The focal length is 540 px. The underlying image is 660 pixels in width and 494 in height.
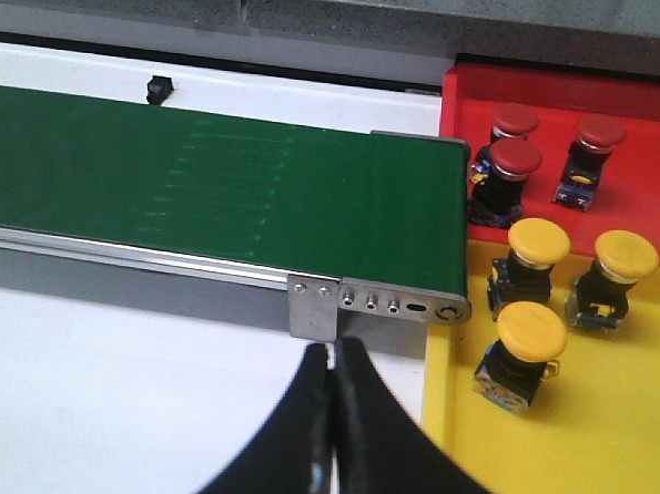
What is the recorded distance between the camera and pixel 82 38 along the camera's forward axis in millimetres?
631

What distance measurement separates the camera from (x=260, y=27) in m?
0.568

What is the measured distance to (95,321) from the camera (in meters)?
0.396

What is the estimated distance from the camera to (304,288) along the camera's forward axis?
1.128 feet

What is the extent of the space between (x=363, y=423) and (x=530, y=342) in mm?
245

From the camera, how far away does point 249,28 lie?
57.6cm

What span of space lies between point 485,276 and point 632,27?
292 millimetres

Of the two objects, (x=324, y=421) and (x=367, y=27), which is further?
(x=367, y=27)

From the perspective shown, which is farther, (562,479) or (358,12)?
(358,12)

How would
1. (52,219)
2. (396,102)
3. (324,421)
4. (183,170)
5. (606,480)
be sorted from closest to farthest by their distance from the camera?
(324,421) < (606,480) < (52,219) < (183,170) < (396,102)

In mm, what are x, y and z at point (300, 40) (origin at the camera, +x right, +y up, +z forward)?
(-32, 221, 580)

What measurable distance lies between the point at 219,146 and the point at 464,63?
0.291 metres

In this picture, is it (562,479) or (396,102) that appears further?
(396,102)

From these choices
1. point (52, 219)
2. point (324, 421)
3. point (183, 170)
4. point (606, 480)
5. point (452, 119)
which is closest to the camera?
point (324, 421)

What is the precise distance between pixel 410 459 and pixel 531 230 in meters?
0.310

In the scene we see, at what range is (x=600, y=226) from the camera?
0.462 meters

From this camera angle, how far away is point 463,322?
1.112 ft

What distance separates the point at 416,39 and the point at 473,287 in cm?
27.1

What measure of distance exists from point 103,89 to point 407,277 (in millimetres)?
429

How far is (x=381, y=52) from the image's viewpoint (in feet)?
1.888

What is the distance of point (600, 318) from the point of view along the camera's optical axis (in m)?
0.369

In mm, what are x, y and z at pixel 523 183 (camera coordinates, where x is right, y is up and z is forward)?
(146, 48, 413)

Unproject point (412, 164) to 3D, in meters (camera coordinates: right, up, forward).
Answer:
(0.062, 0.062, 0.408)
